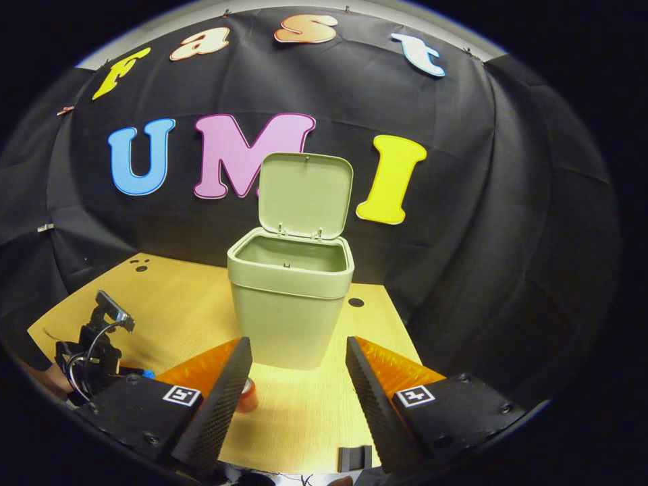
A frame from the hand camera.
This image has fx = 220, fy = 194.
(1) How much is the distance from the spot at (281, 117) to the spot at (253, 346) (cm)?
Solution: 61.1 cm
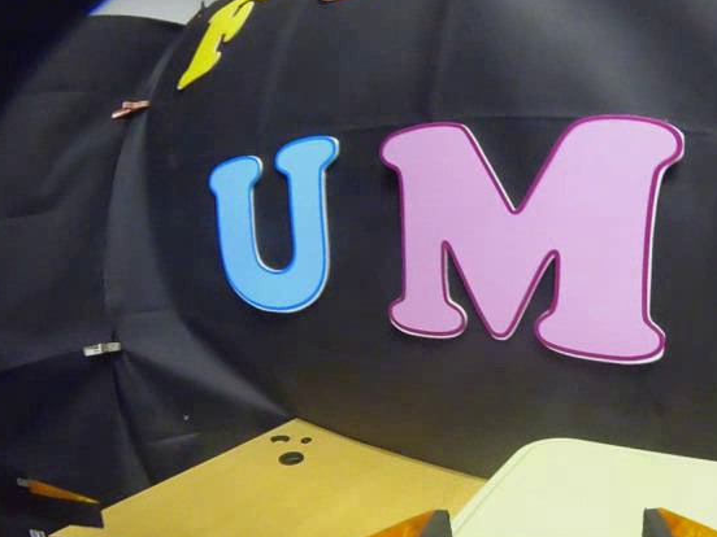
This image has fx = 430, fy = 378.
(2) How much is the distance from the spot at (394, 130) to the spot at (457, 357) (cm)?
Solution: 33.6 cm
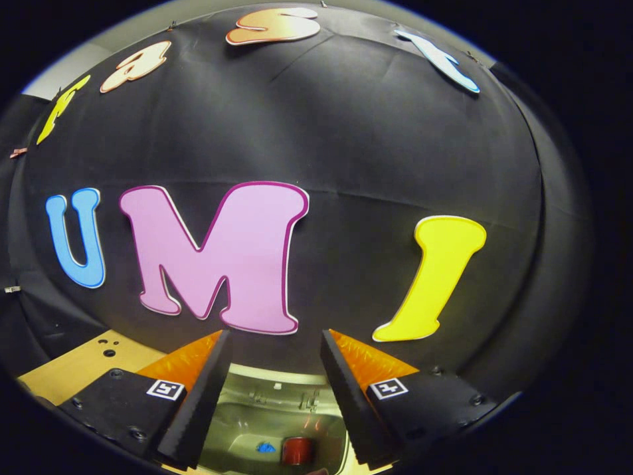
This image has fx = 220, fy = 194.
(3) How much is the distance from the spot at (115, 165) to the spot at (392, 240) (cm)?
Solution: 50.9 cm
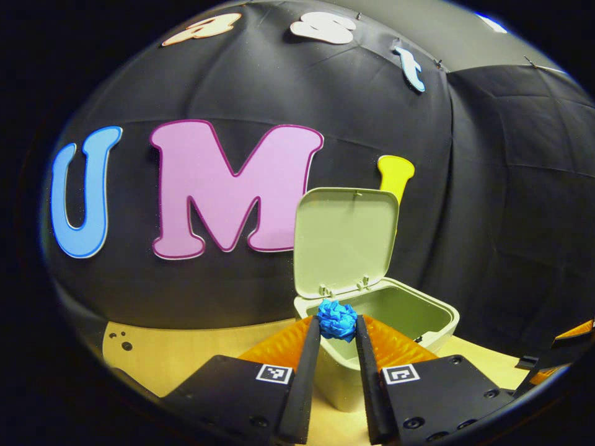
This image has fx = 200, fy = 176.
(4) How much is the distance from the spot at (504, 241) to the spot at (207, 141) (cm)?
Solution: 98.9 cm
